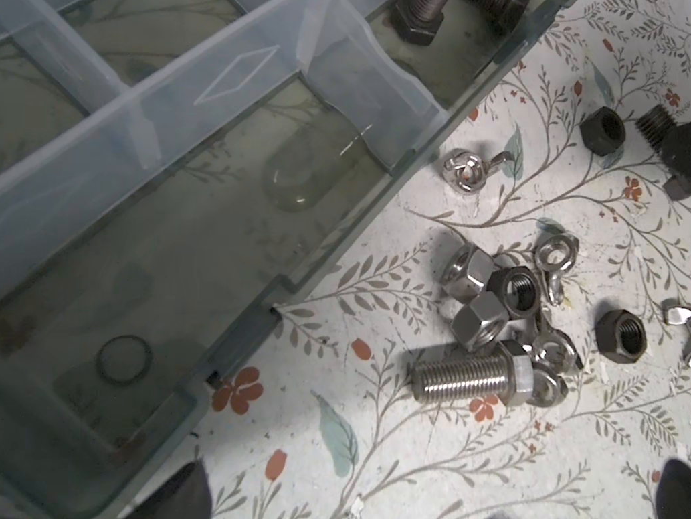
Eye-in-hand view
pixel column 116, row 152 z-depth: 142 mm.
distance from camera to the silver screw at column 463, row 377: 182 mm.
pixel column 398, row 130 depth estimate: 177 mm.
Distance (the silver screw at column 463, row 377, pixel column 289, row 78): 140 mm.
pixel column 239, row 153 to pixel column 270, row 455 straight line: 108 mm.
Euclidean pixel column 116, row 152–pixel column 152, row 92: 22 mm.
estimated depth of pixel column 152, row 92: 130 mm.
